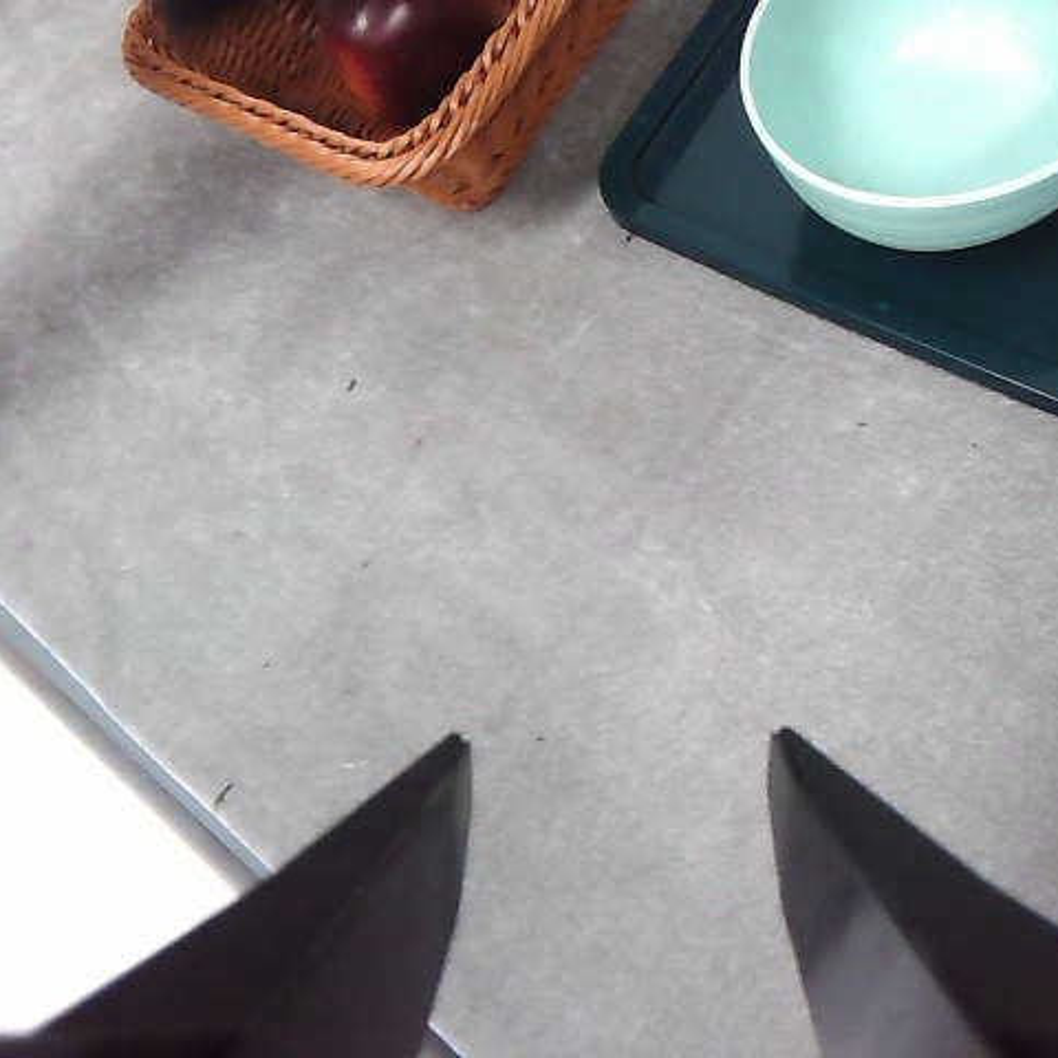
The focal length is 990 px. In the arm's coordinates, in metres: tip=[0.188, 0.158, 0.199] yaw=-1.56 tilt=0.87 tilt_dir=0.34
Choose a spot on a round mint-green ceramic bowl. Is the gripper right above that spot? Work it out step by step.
Round mint-green ceramic bowl: at (933, 122)
Going straight down, the gripper lands at: (842, 889)
Gap right in the picture ≈ 0.055 m
Gap up in the picture ≈ 0.244 m
Picture right, in the arm's axes = (cos(yaw), sin(yaw)) = (cos(-1.56), sin(-1.56)) = (0.011, -1.000)
Picture up, in the arm's axes = (-sin(yaw), cos(yaw)) = (1.000, 0.011)
Move = gap right · picture right + gap up · picture up = 0.055 · (0.011, -1.000) + 0.244 · (1.000, 0.011) = (0.245, -0.052) m
New position = tip + move = (0.188, 0.158) + (0.245, -0.052) = (0.433, 0.106) m
Length of the move = √(0.245² + (-0.052)²) = 0.250 m
Lined up (within 0.02 m)? 0.250 ≥ 0.02, so no
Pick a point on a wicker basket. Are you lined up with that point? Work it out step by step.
Wicker basket: at (267, 78)
Going straight down, the gripper lands at: (842, 889)
Gap right in the picture ≈ -0.215 m
Gap up in the picture ≈ 0.339 m
Picture right, in the arm's axes = (cos(yaw), sin(yaw)) = (cos(-1.56), sin(-1.56)) = (0.011, -1.000)
Picture up, in the arm's axes = (-sin(yaw), cos(yaw)) = (1.000, 0.011)
Move = gap right · picture right + gap up · picture up = -0.215 · (0.011, -1.000) + 0.339 · (1.000, 0.011) = (0.337, 0.219) m
New position = tip + move = (0.188, 0.158) + (0.337, 0.219) = (0.525, 0.377) m
Length of the move = √(0.337² + 0.219²) = 0.402 m
Lined up (within 0.02 m)? 0.402 ≥ 0.02, so no
